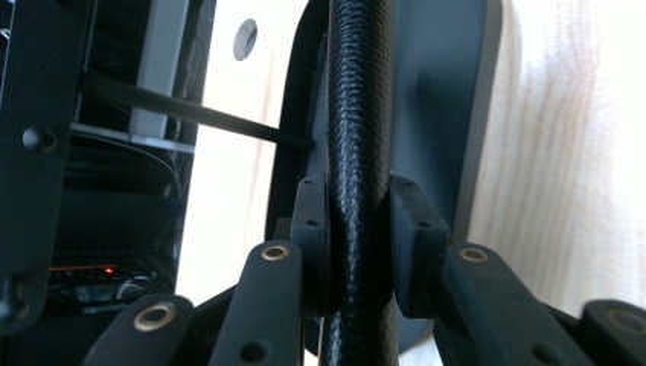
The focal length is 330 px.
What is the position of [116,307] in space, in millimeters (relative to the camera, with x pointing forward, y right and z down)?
(1671, -1053, 631)

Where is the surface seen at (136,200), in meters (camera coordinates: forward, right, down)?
(1.481, -0.841, 0.077)

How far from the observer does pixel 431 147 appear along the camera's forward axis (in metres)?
0.219

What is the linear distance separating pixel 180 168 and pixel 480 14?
1.577 meters

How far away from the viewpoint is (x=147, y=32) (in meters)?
1.420

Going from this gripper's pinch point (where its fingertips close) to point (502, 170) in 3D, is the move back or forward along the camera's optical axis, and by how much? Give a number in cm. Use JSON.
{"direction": "forward", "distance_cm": 7.6}

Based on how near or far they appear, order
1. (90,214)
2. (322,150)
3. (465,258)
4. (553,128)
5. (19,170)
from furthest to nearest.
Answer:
1. (90,214)
2. (322,150)
3. (553,128)
4. (19,170)
5. (465,258)

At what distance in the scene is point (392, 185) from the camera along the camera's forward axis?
10.2 cm

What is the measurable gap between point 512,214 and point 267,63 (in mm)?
277

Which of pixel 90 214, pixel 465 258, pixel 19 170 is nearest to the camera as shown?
pixel 465 258

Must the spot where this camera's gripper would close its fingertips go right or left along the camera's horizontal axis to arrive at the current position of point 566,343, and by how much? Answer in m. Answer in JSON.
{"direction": "right", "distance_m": 0.026}

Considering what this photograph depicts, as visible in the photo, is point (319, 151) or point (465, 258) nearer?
point (465, 258)

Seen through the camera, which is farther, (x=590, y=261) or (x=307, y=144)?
(x=307, y=144)

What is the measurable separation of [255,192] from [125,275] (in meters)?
1.797

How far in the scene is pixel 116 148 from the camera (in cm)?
149.9

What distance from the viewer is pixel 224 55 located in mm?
415

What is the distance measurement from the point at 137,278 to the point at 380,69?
2052 millimetres

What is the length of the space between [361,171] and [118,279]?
203.9 cm

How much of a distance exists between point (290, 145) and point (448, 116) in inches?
4.90

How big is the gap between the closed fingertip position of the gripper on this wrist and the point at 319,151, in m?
0.176

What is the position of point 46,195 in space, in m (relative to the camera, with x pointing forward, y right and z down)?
(0.158, -0.134, 0.006)

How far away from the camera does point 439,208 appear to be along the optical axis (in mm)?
211

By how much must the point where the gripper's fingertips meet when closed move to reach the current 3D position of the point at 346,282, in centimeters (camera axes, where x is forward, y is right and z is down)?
(-2.5, -0.3, 1.9)

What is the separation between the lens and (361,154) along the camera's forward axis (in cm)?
9.7

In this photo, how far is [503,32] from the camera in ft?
0.637

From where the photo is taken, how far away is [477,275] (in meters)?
0.065

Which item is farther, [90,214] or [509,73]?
[90,214]
